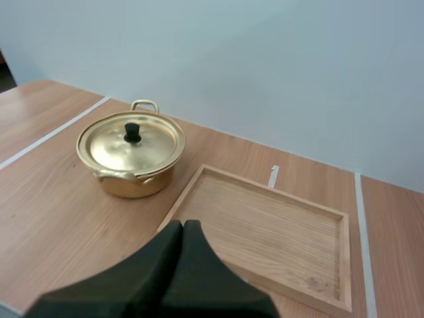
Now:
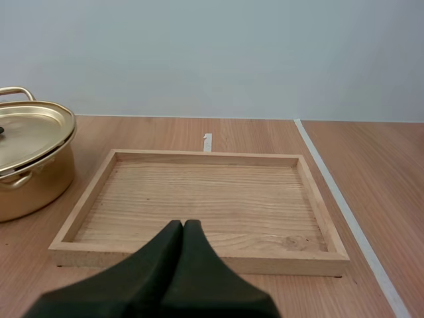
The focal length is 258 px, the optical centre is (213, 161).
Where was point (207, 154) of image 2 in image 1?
[270, 190]
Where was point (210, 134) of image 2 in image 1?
[277, 167]
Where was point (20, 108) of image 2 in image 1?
[149, 118]
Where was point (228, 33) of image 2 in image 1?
[318, 92]
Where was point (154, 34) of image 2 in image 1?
[256, 78]
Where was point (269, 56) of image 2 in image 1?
[348, 118]
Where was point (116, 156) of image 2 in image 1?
[204, 170]
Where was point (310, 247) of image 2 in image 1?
[326, 291]
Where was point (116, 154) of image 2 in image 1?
[204, 168]
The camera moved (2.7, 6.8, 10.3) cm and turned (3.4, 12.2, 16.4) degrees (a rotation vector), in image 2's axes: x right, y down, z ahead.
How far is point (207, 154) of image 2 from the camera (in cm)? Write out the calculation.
In image 1: (270, 190)
Lens distortion: small
Corrected for the turn = (270, 190) rotated by (-3.4, -12.2, -16.4) degrees = (223, 195)
Disparity in y = 195 - 154 = 41 px
Pixels from centre = 195 - 161 = 34 px
Depth = (focal length * move down - pixels from centre * move ahead) / disparity = (258 * 6.8 - 34 * 10.3) / 41 = (1754.4 - 350.2) / 41 = 1404.2 / 41 = 34.2 cm
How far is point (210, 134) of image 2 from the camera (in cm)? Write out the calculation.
In image 1: (277, 167)
Lens distortion: small
Corrected for the turn = (277, 167) rotated by (-3.4, -12.2, -16.4) degrees = (223, 172)
Disparity in y = 172 - 134 = 38 px
Pixels from centre = 172 - 161 = 11 px
Depth = (focal length * move down - pixels from centre * move ahead) / disparity = (258 * 6.8 - 11 * 10.3) / 38 = (1754.4 - 113.3) / 38 = 1641.1 / 38 = 43.2 cm
